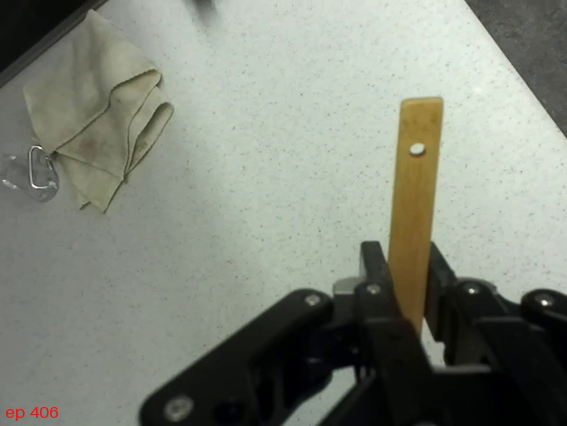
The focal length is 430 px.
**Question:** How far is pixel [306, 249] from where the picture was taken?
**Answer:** 34.7cm

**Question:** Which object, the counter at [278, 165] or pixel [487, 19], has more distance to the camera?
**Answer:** Pixel [487, 19]

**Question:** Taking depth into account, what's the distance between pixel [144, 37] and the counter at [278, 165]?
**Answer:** 22.2cm

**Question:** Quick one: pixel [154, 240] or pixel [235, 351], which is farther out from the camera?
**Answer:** Pixel [154, 240]

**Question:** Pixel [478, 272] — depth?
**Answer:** 28.8cm

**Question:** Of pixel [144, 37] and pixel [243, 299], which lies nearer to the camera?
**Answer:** Pixel [243, 299]

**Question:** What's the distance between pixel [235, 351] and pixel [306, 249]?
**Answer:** 24.8cm

